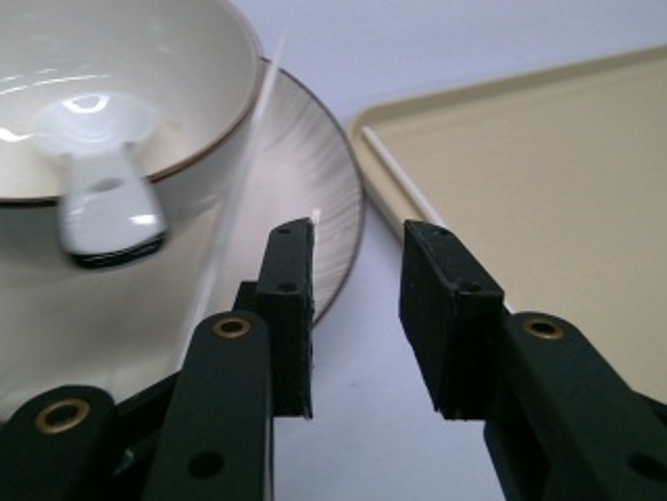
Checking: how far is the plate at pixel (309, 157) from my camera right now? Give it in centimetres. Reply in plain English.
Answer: The camera depth at the plate at pixel (309, 157) is 20.1 cm.
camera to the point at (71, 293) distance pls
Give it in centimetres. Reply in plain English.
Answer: From where the picture was taken, the point at (71, 293) is about 15.3 cm away.
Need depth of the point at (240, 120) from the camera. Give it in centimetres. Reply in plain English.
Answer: The range from the camera to the point at (240, 120) is 12.1 cm.
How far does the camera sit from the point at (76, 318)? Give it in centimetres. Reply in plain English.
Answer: The point at (76, 318) lies at roughly 14.9 cm from the camera.
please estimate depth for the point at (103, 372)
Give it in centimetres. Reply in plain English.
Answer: In this image, the depth of the point at (103, 372) is roughly 14.2 cm.
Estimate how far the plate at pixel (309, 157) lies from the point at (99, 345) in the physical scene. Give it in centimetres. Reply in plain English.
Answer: Measured in 3D, the distance from the point at (99, 345) to the plate at pixel (309, 157) is 11.3 cm.
